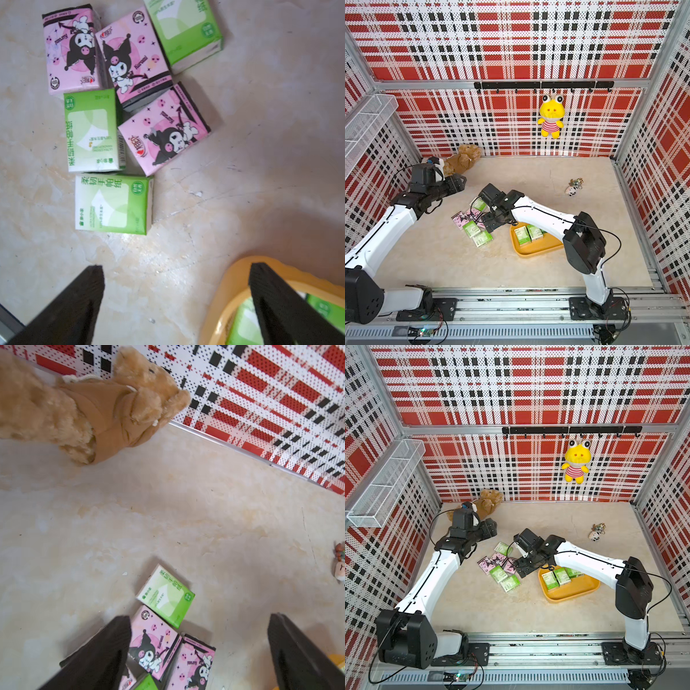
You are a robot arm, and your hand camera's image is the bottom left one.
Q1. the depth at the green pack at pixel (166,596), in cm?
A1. About 28.7 cm

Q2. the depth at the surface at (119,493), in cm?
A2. About 35.0 cm

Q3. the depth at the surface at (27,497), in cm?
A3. About 30.6 cm

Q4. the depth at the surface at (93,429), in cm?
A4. About 27.2 cm

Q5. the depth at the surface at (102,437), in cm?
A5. About 28.2 cm

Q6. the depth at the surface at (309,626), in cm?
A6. About 37.4 cm

